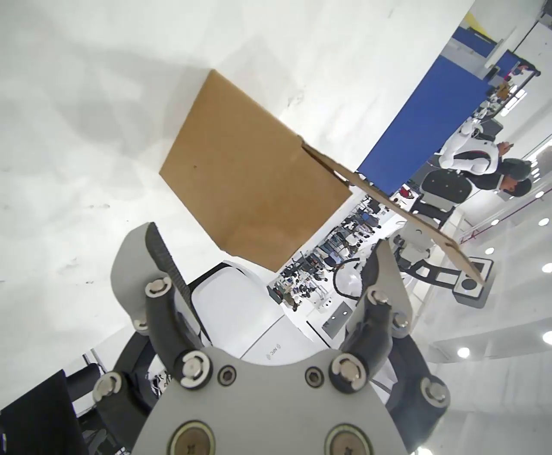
Q1. The cardboard at pixel 244,174 — how wide is it in reality, in centimetres? Digits only.
A1. 7.5

